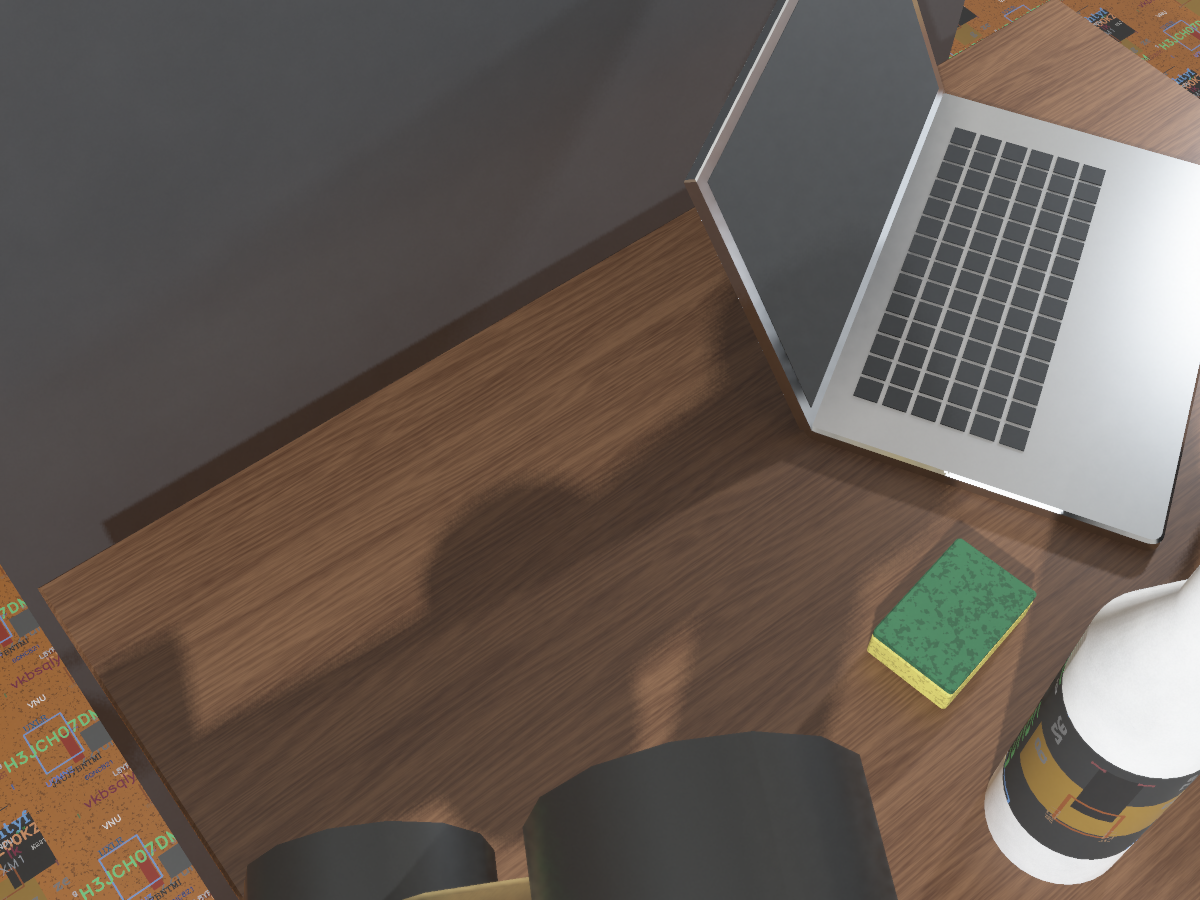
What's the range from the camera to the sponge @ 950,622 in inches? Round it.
33 inches
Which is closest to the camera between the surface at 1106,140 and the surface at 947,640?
the surface at 947,640
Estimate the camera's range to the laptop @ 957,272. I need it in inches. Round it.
39 inches
